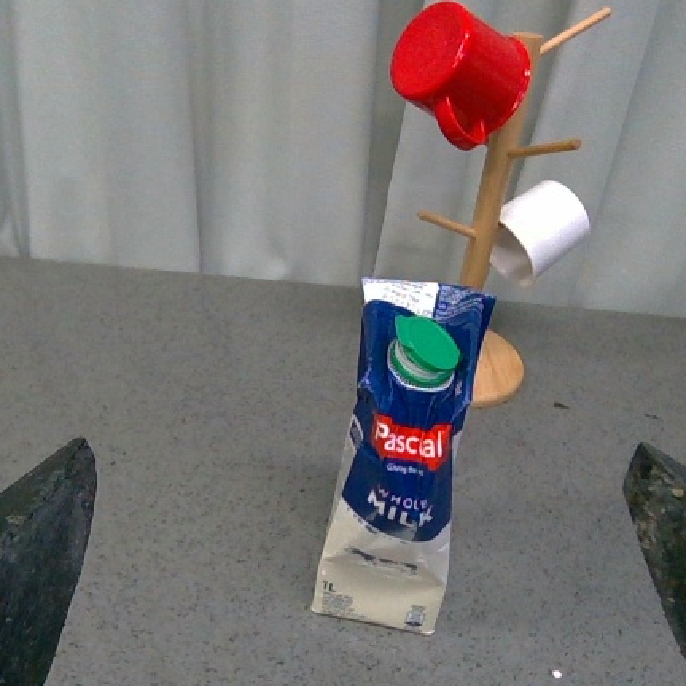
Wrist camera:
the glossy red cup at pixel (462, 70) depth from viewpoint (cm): 39.4
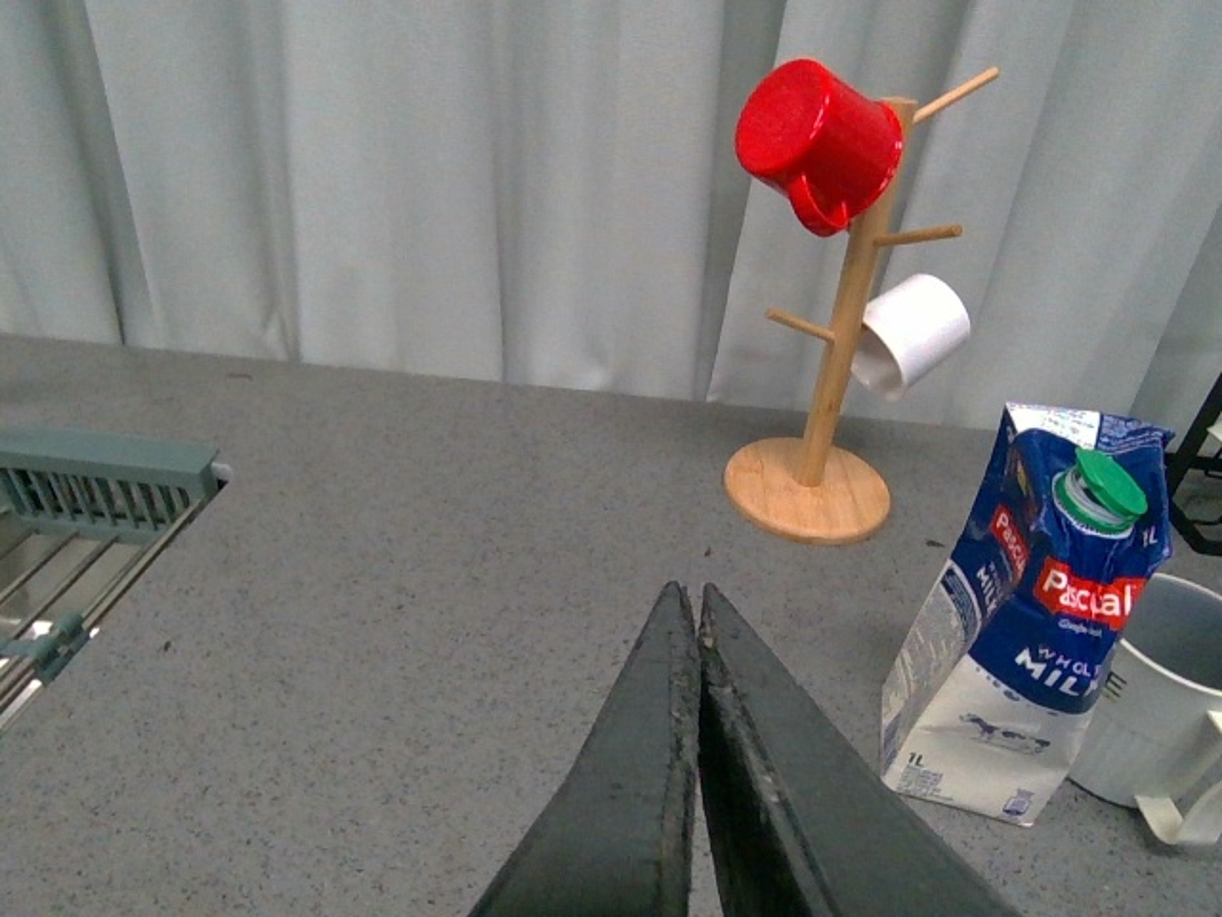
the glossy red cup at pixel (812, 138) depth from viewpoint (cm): 39.6
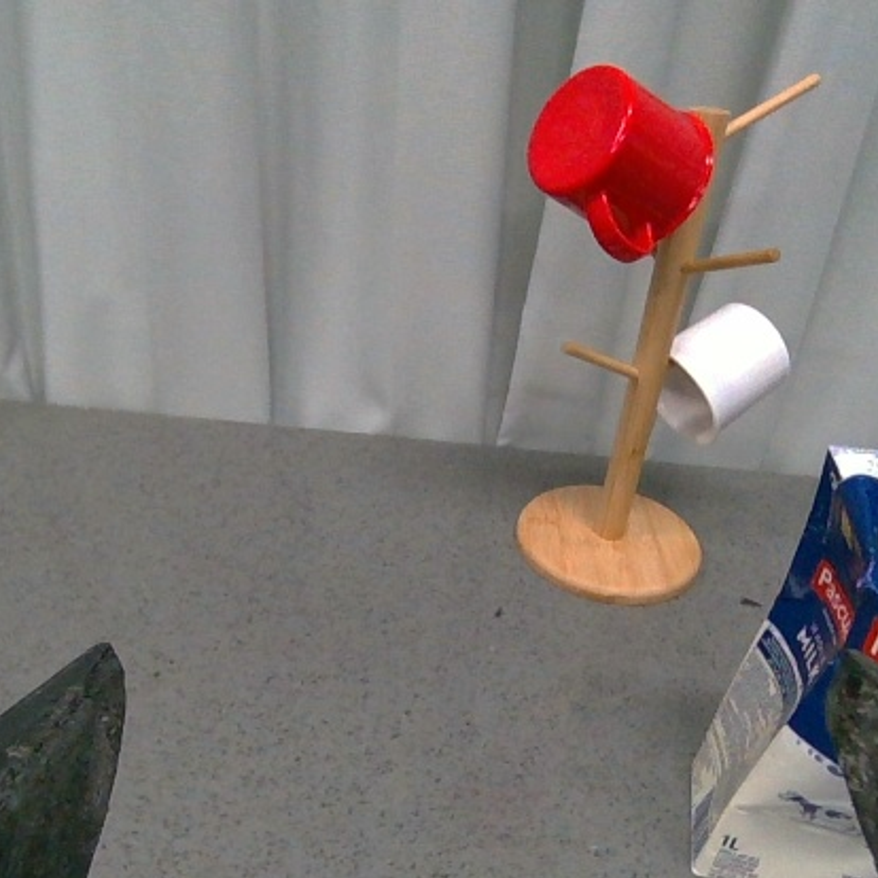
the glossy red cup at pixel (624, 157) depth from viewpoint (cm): 39.8
